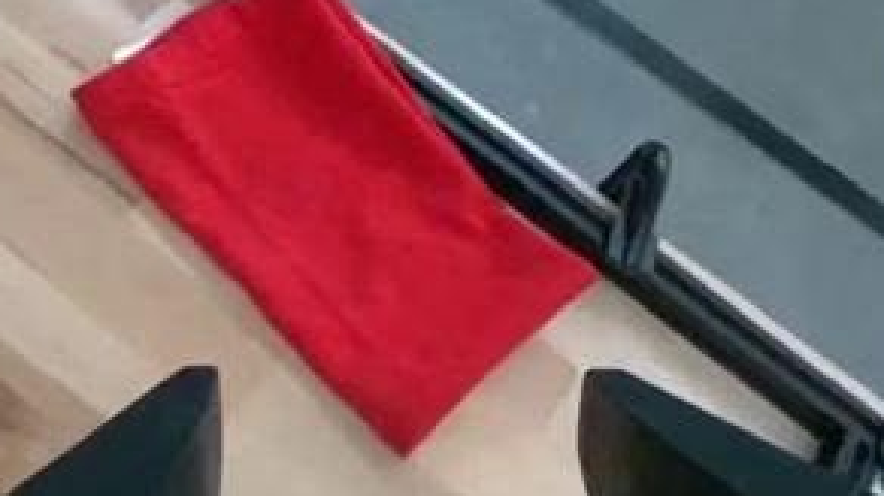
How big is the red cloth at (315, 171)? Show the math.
Real size ≈ 22.0 cm
Edges: (177, 21), (495, 366)
Apparent size = √((495 - 177)² + (366 - 21)²) = 469 px
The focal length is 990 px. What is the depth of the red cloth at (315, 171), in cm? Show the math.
Depth = focal length × real size / apparent size = 990 × 22.0 / 469 = 46.4 cm
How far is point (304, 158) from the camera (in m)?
0.47
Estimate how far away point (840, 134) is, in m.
1.91
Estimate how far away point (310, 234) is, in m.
0.45
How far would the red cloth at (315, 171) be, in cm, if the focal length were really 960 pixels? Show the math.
Depth = focal length × real size / apparent size = 960 × 22.0 / 469 = 45.0 cm
